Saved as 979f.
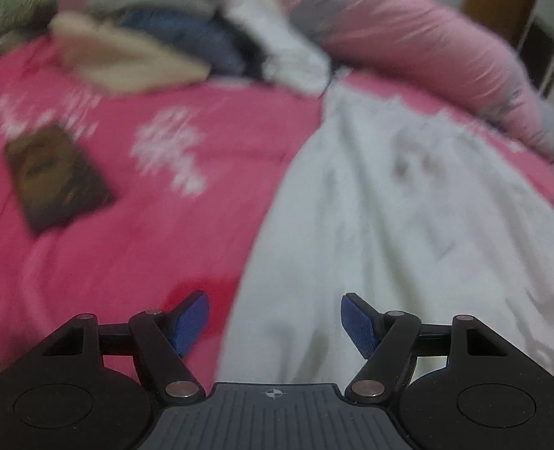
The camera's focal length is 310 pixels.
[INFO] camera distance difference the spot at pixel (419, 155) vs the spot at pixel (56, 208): 0.24 m
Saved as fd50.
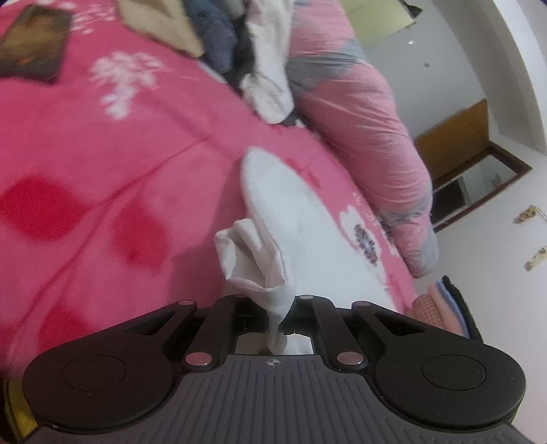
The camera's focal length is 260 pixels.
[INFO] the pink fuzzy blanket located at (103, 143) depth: 0.14 m
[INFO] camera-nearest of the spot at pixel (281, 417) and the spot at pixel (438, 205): the spot at pixel (281, 417)
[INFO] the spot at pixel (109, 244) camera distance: 0.12 m
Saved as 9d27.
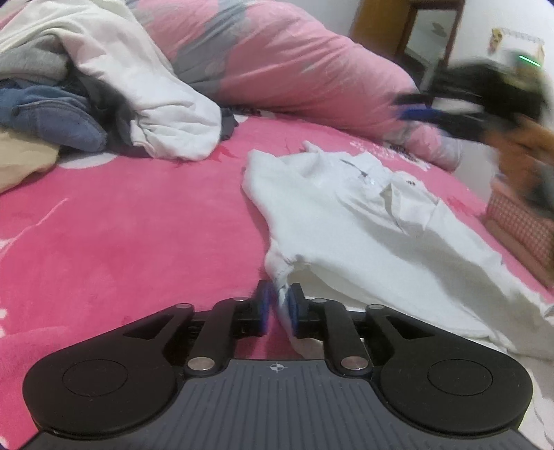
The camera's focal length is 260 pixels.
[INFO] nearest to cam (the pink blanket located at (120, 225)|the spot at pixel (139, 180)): the pink blanket located at (120, 225)
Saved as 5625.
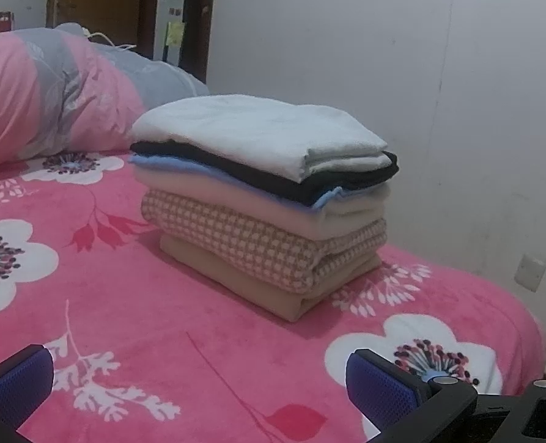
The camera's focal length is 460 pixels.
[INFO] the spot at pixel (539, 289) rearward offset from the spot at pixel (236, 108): 0.57 m
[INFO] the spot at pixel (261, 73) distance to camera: 1.89 m
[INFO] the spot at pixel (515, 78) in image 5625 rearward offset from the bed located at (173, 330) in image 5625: 0.65 m
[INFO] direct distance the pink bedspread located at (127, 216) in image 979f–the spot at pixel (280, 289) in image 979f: 0.12 m
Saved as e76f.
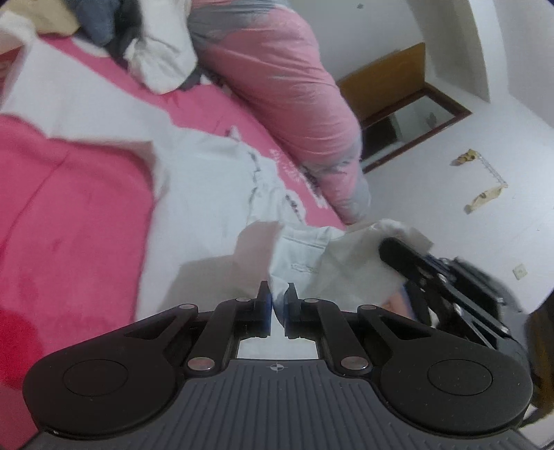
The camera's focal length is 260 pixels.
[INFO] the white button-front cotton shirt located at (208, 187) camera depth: 0.34 m
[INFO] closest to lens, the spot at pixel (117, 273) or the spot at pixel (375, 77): the spot at pixel (117, 273)
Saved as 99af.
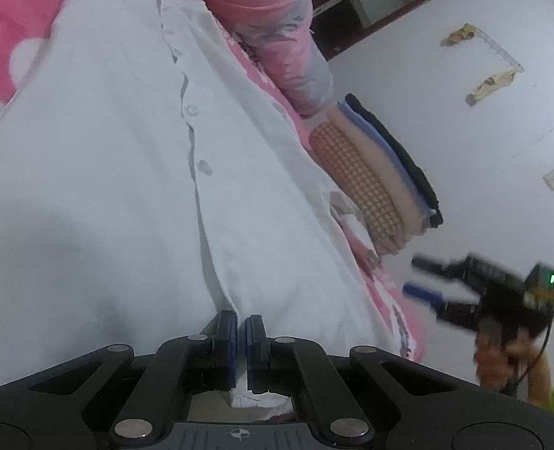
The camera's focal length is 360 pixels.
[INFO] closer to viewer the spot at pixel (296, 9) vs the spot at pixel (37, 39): the spot at pixel (37, 39)
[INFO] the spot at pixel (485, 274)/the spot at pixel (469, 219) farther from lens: the spot at pixel (469, 219)
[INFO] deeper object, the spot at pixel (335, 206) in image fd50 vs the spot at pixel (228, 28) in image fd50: the spot at pixel (335, 206) in image fd50
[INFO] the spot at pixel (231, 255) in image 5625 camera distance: 0.54 m
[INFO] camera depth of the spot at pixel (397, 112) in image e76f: 2.58 m
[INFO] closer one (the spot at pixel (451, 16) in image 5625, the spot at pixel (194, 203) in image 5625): the spot at pixel (194, 203) in image 5625
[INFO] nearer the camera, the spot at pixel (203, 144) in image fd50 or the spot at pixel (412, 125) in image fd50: the spot at pixel (203, 144) in image fd50
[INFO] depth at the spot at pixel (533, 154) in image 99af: 1.41 m
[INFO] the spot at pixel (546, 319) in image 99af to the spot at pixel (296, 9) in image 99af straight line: 0.92 m
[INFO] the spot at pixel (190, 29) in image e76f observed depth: 0.45 m
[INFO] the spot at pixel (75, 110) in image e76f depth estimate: 0.18 m
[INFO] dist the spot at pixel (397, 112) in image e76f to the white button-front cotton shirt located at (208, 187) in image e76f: 2.98 m
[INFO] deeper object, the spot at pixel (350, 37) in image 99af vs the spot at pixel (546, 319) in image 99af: the spot at pixel (350, 37) in image 99af
